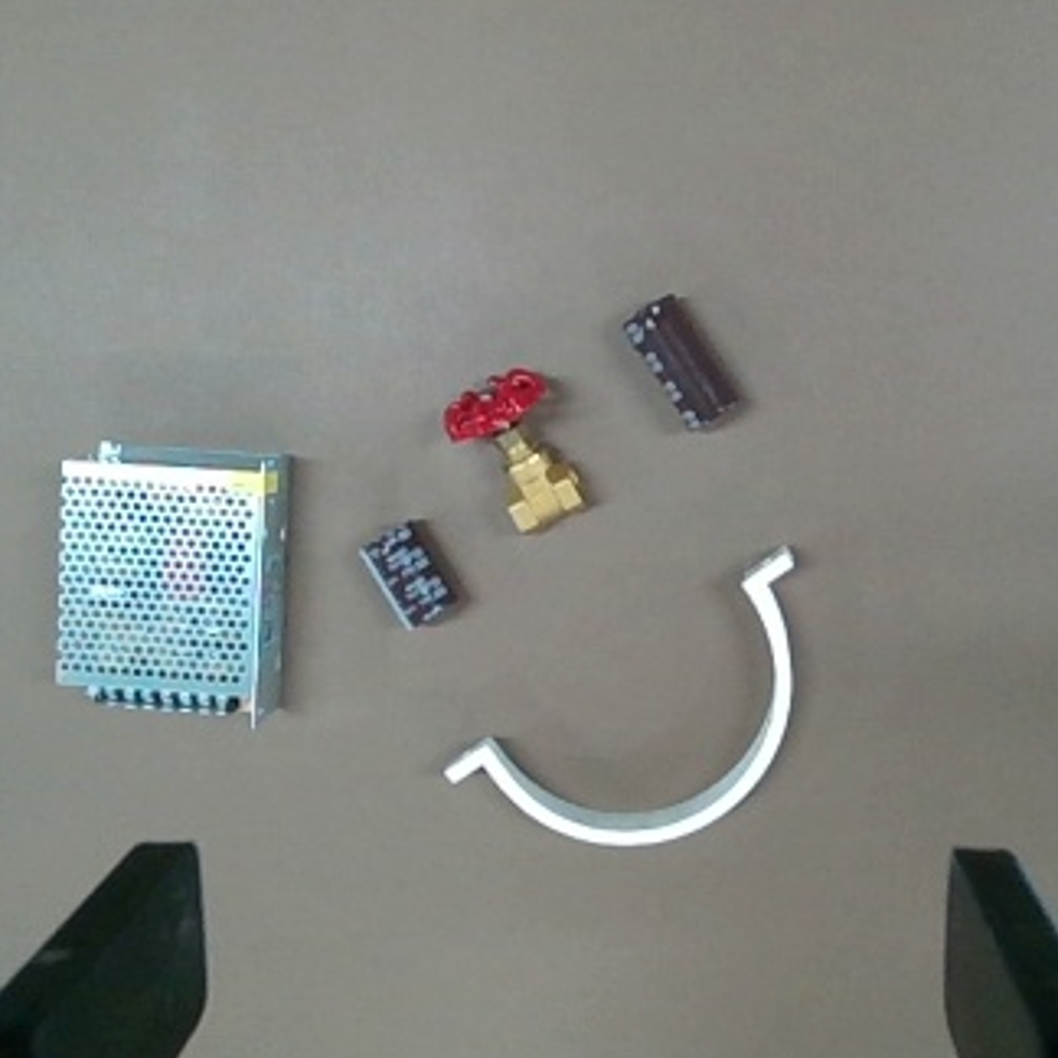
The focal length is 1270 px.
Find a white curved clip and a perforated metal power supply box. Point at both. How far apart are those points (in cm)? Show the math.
White curved clip: at (625, 831), depth ≈ 61.6 cm
Perforated metal power supply box: at (174, 537), depth ≈ 60.0 cm
Gap across the image ≈ 25.8 cm
Depth gap = 61.6 − 60.0 = 1.6 cm
Straight-line distance = √(gap across the image² + depth gap²) = √(25.8² + 1.6²) = 25.8 cm
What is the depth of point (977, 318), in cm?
61.3
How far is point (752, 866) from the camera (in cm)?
63.4
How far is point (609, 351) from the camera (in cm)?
62.2
